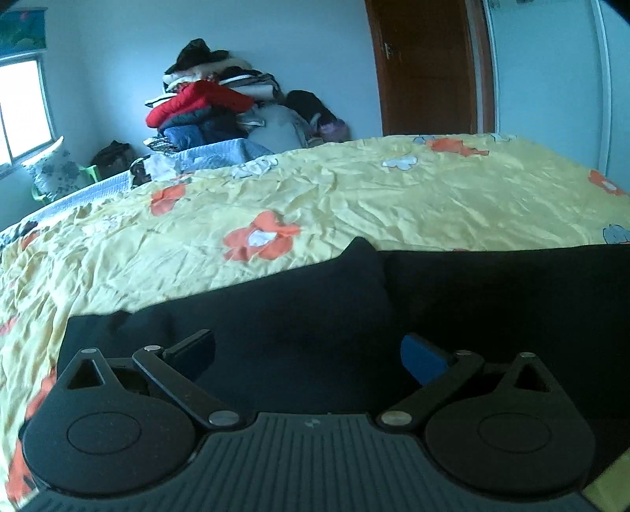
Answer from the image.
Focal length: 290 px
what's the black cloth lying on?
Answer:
the bed
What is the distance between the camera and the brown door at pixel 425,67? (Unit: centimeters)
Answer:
177.4 centimeters
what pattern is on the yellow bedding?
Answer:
big flowers, mostly orange
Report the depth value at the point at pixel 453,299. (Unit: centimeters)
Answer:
18.1 centimeters
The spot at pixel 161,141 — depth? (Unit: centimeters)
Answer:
149.5 centimeters
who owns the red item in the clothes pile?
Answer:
can't tell from the photo
